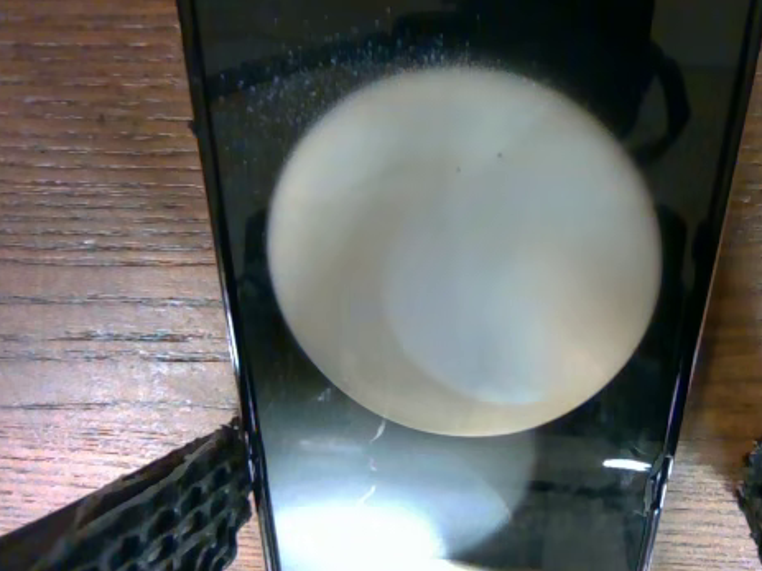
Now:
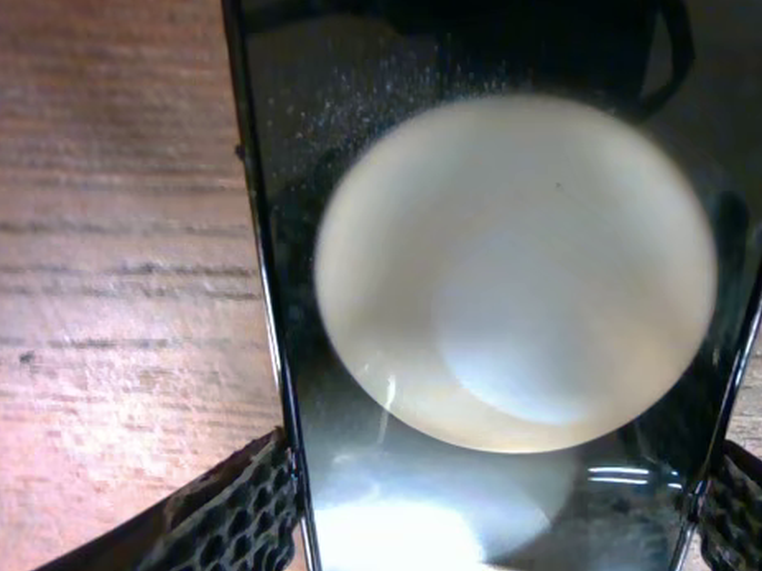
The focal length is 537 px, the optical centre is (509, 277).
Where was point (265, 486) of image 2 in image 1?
on the gripper
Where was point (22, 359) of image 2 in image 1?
out of view
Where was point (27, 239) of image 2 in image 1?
out of view
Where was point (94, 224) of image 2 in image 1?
[40, 297]
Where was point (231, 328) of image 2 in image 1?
[166, 389]
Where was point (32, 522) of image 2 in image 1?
out of view
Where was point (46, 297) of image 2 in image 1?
out of view
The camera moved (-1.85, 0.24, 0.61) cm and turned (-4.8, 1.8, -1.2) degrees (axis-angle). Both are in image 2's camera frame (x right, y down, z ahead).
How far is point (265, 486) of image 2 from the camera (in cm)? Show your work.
Match in image 1: it moves with the camera, so can't triangulate
Estimated depth ≈ 8.1 cm
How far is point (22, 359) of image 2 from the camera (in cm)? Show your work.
Match in image 1: out of view, so can't triangulate
Estimated depth ≈ 9.0 cm
